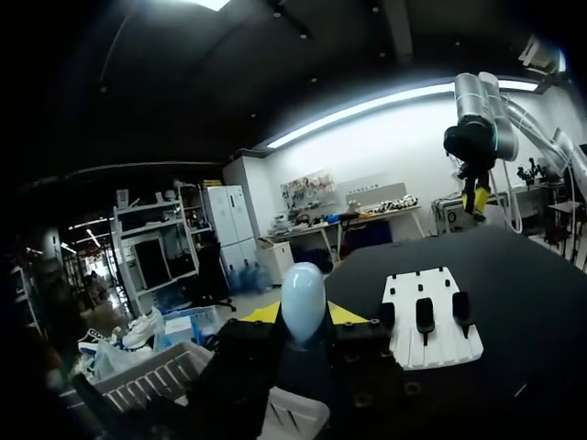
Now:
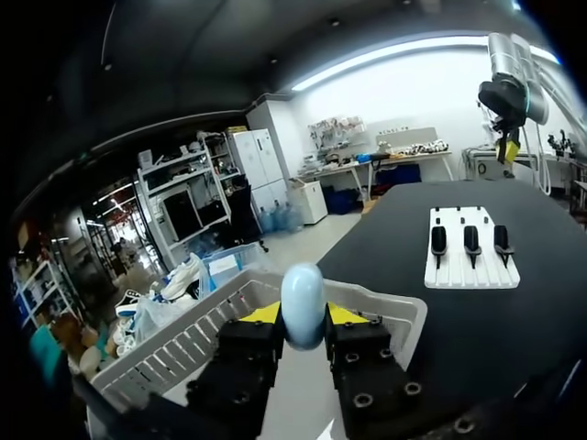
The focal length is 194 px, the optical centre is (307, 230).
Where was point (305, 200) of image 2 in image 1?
[274, 260]
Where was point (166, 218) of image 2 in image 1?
[136, 263]
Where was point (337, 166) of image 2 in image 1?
[307, 226]
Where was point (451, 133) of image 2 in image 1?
[421, 186]
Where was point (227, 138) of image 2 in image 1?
[202, 191]
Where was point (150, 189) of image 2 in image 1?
[124, 230]
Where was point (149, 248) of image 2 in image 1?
[119, 289]
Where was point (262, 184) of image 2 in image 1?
[233, 242]
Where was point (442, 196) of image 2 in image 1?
[402, 259]
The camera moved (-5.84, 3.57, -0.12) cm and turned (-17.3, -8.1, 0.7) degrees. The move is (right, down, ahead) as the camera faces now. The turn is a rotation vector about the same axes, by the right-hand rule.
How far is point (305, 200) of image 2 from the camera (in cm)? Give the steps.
Same point in image 1: (274, 260)
Lens distortion: small
With the camera's turn undone = (274, 260) rotated by (17.3, 8.1, -0.7) degrees = (302, 201)
Parallax in x = 302 - 305 = -3 px, too small to triangulate
Estimated depth ≈ 286.5 cm
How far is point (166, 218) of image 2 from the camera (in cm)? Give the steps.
Same point in image 1: (136, 263)
Lens distortion: too large to triangulate
Estimated depth ≈ 221.7 cm
